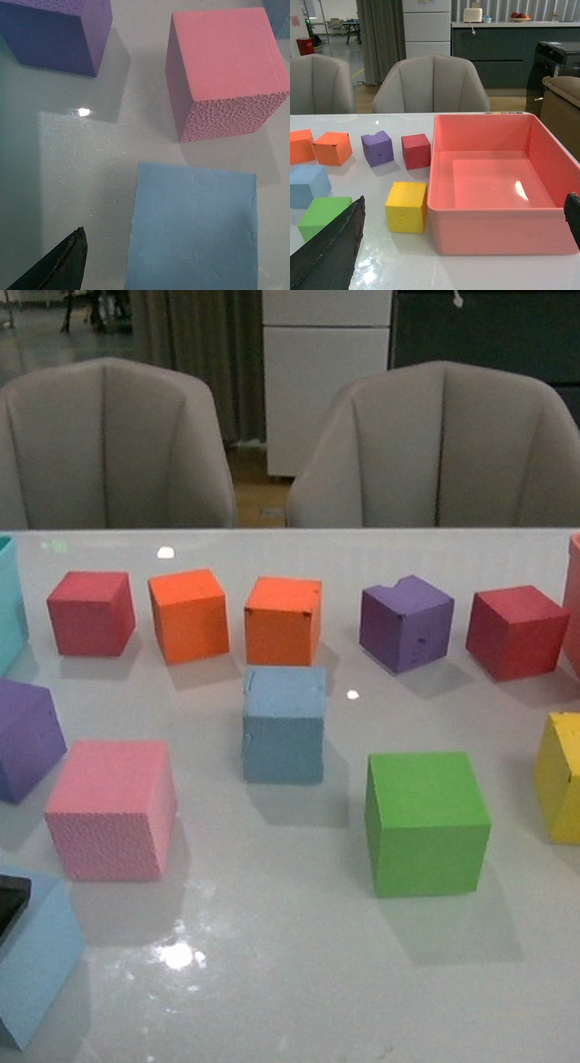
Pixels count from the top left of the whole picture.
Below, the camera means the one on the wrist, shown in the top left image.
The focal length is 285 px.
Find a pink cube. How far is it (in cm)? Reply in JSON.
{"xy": [226, 69], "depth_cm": 15.6}
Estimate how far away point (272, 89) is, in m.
0.155
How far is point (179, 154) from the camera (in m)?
0.205
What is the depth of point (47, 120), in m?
0.205
